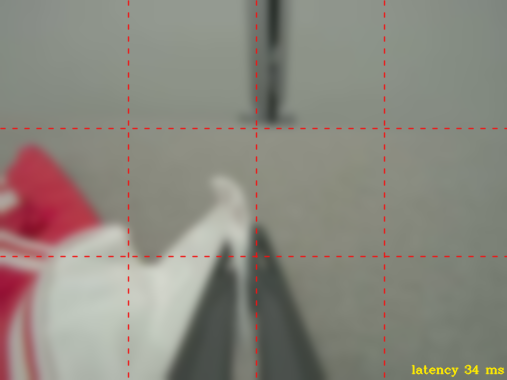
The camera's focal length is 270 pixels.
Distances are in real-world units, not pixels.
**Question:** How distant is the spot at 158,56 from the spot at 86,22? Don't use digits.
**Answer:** Fourteen centimetres

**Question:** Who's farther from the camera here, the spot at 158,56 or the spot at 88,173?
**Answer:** The spot at 158,56

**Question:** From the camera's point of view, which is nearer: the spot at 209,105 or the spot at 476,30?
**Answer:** The spot at 476,30

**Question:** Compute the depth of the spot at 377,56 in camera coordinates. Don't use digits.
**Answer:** Forty-seven centimetres

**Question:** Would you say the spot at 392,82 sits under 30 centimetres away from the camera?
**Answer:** No

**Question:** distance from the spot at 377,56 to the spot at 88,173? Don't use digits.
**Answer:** Forty-seven centimetres

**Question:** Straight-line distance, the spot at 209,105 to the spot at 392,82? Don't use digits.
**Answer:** Thirty-four centimetres

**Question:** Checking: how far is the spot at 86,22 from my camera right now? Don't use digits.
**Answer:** Forty-eight centimetres

